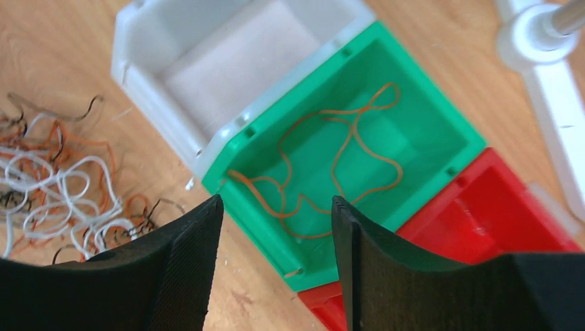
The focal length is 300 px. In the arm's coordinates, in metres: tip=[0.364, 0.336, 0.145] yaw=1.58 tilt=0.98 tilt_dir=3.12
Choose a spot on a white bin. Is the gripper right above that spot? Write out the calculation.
White bin: at (227, 62)
Going straight down, the gripper lands at: (277, 200)
Gap right in the picture ~ -0.049 m
Gap up in the picture ~ 0.131 m
Picture right, in the arm's axes = (cos(yaw), sin(yaw)) = (cos(1.58), sin(1.58)) = (-0.009, 1.000)
Picture up, in the arm's axes = (-sin(yaw), cos(yaw)) = (-1.000, -0.009)
Move = gap right * picture right + gap up * picture up = -0.049 * (-0.009, 1.000) + 0.131 * (-1.000, -0.009) = (-0.131, -0.050) m
Goal = tip + move = (0.364, 0.336) + (-0.131, -0.050) = (0.233, 0.286) m
Length of the move = sqrt((-0.131)**2 + (-0.050)**2) = 0.140 m
Lined up (within 0.02 m)? 0.140 >= 0.02, so no
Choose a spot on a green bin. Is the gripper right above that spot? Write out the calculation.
Green bin: at (431, 110)
Going straight down, the gripper lands at: (277, 200)
Gap right in the picture ~ 0.113 m
Gap up in the picture ~ 0.066 m
Picture right, in the arm's axes = (cos(yaw), sin(yaw)) = (cos(1.58), sin(1.58)) = (-0.009, 1.000)
Picture up, in the arm's axes = (-sin(yaw), cos(yaw)) = (-1.000, -0.009)
Move = gap right * picture right + gap up * picture up = 0.113 * (-0.009, 1.000) + 0.066 * (-1.000, -0.009) = (-0.067, 0.112) m
Goal = tip + move = (0.364, 0.336) + (-0.067, 0.112) = (0.297, 0.448) m
Length of the move = sqrt((-0.067)**2 + 0.112**2) = 0.131 m
Lined up (within 0.02 m)? 0.131 >= 0.02, so no
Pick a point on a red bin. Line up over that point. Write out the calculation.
Red bin: at (497, 214)
Going straight down, the gripper lands at: (277, 200)
Gap right in the picture ~ 0.181 m
Gap up in the picture ~ -0.012 m
Picture right, in the arm's axes = (cos(yaw), sin(yaw)) = (cos(1.58), sin(1.58)) = (-0.009, 1.000)
Picture up, in the arm's axes = (-sin(yaw), cos(yaw)) = (-1.000, -0.009)
Move = gap right * picture right + gap up * picture up = 0.181 * (-0.009, 1.000) + (-0.012) * (-1.000, -0.009) = (0.010, 0.181) m
Goal = tip + move = (0.364, 0.336) + (0.010, 0.181) = (0.374, 0.517) m
Length of the move = sqrt(0.010**2 + 0.181**2) = 0.181 m
Lined up before moving (within 0.02 m)? 0.181 >= 0.02, so no
